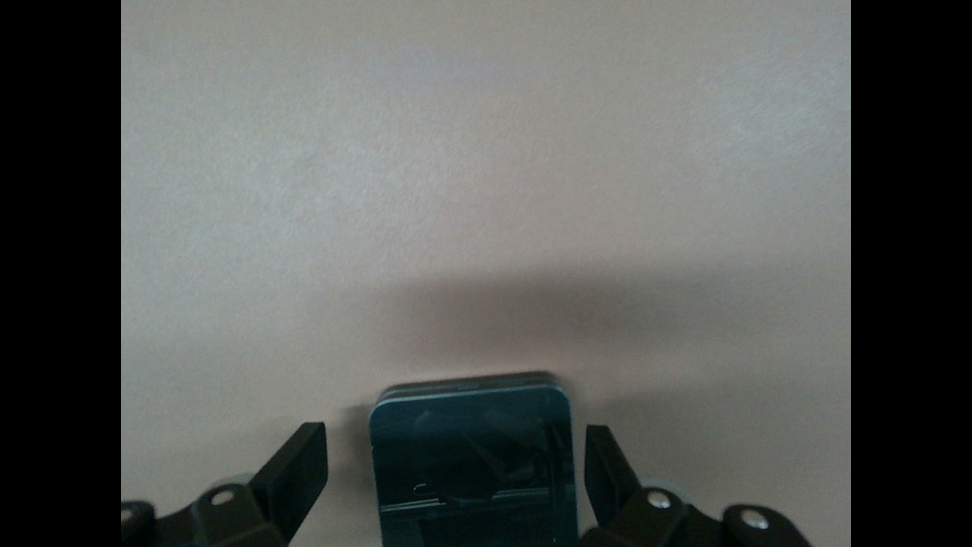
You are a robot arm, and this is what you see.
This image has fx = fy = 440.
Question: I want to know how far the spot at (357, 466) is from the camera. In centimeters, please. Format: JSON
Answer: {"estimate_cm": 16.8}

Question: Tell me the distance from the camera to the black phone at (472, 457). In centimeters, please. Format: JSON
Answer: {"estimate_cm": 15.5}

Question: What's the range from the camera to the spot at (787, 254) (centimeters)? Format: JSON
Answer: {"estimate_cm": 16.9}

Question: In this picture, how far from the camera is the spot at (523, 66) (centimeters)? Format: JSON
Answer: {"estimate_cm": 16.1}

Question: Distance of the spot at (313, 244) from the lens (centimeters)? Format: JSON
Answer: {"estimate_cm": 16.2}

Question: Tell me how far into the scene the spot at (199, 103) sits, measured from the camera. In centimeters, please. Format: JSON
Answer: {"estimate_cm": 15.8}

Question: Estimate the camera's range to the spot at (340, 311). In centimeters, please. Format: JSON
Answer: {"estimate_cm": 16.4}

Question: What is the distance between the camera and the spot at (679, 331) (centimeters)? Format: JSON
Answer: {"estimate_cm": 17.0}

